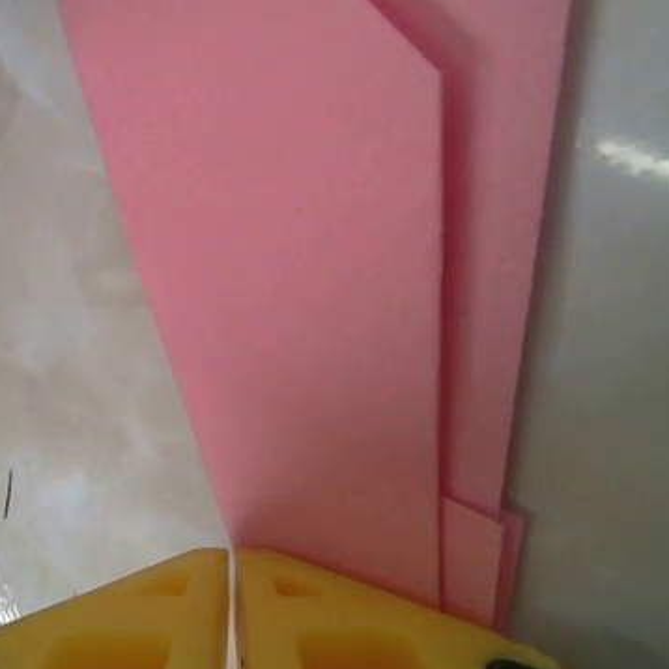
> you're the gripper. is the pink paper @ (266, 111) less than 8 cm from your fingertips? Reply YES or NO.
YES
